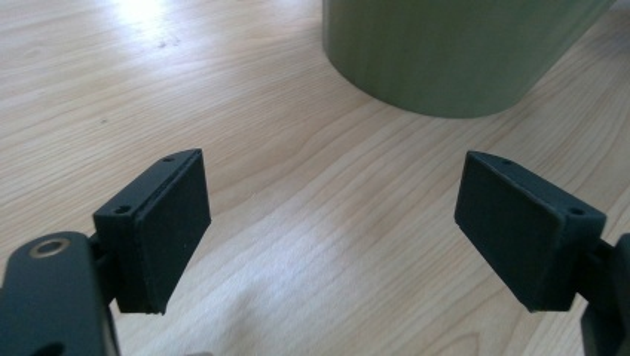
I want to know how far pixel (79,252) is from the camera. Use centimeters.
About 6.2 centimeters from the camera.
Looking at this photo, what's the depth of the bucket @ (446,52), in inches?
The bucket @ (446,52) sits about 6.8 inches away.
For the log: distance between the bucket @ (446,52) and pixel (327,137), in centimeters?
roughly 7.9 centimeters
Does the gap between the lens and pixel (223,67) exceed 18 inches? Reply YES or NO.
NO.
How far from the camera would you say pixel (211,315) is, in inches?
Pixel (211,315) sits about 5.2 inches away.
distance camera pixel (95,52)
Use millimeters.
About 224 millimeters.
